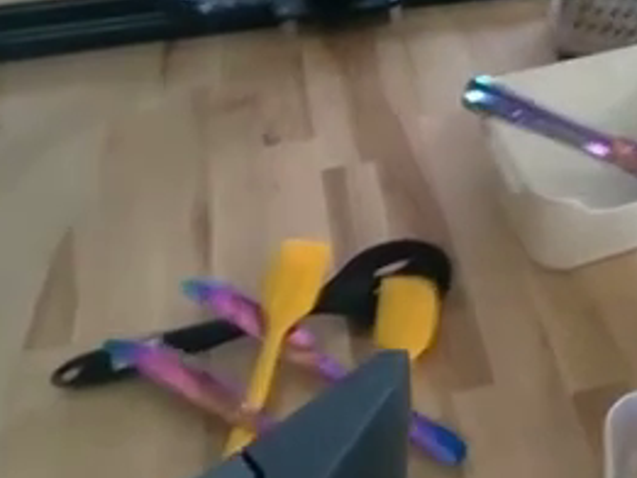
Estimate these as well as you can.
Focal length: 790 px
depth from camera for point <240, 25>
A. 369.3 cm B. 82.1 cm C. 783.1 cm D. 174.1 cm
B
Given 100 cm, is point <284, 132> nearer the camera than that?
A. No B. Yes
B
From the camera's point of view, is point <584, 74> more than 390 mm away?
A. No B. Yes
B
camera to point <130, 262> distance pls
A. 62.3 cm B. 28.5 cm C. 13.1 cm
A
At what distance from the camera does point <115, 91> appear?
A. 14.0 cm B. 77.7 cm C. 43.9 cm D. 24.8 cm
B
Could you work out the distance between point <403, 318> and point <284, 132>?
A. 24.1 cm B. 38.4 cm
A
